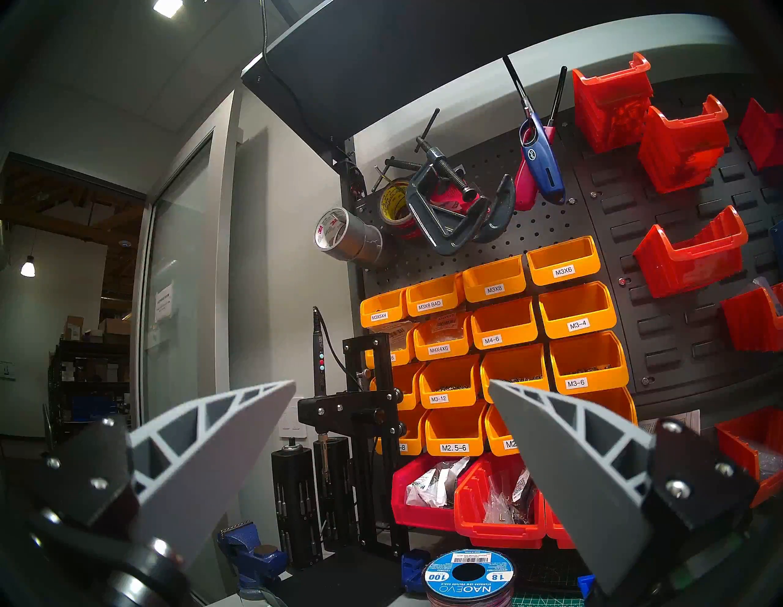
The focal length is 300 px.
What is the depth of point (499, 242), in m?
0.526
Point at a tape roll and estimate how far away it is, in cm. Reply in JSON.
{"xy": [343, 237], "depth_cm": 51.4}
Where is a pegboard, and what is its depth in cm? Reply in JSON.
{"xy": [675, 342], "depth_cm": 36.4}
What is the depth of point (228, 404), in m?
0.076
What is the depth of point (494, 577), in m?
0.246
